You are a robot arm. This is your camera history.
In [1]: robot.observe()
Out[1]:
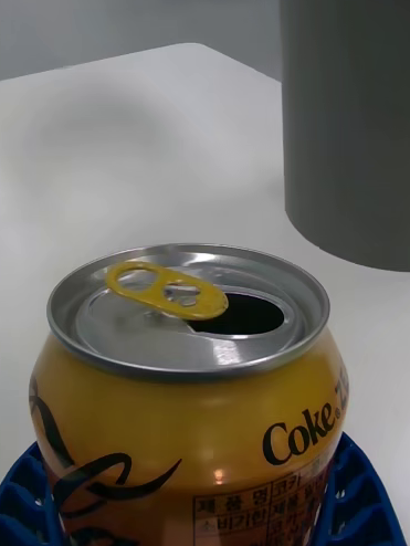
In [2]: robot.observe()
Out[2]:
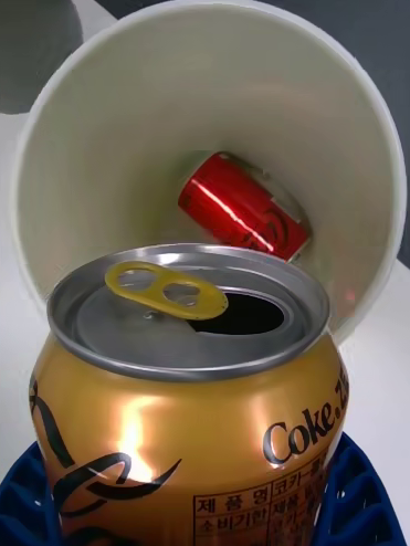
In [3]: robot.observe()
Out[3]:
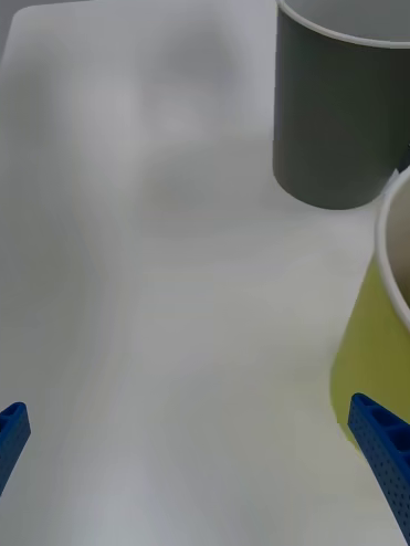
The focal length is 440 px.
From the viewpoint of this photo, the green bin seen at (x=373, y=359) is 11.6 inches away.
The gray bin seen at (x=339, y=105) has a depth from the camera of 17.7 inches.
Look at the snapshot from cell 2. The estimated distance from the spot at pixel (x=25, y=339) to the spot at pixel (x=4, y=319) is 1.4 inches.
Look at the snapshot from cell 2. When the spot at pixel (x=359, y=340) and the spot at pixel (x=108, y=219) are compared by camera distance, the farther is the spot at pixel (x=359, y=340).
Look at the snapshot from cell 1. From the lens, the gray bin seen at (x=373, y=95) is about 9.2 inches away.
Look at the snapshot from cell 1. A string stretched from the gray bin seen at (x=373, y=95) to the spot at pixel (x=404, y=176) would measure 2.0 inches.
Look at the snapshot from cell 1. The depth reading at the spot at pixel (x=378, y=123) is 9.5 inches.
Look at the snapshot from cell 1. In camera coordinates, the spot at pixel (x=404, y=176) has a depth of 10.0 inches.
